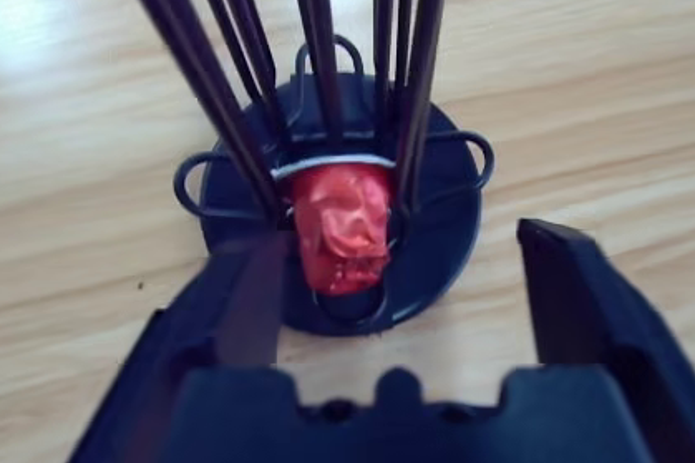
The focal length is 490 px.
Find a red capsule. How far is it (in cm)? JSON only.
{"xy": [345, 229], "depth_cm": 11.9}
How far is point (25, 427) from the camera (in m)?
0.171
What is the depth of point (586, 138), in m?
0.214
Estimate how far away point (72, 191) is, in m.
0.194
